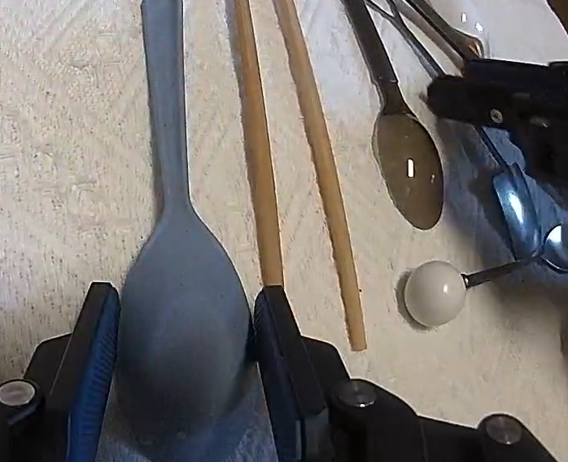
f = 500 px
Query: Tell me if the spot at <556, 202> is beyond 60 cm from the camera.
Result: no
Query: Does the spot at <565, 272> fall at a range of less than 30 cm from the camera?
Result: yes
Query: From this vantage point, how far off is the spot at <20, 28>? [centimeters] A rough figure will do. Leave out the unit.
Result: 14
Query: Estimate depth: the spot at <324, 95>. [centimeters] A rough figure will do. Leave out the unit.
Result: 19
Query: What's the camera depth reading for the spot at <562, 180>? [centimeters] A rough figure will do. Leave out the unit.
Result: 15
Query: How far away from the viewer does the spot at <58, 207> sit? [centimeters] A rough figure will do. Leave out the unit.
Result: 13
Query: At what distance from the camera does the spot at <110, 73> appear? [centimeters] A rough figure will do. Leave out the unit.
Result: 15
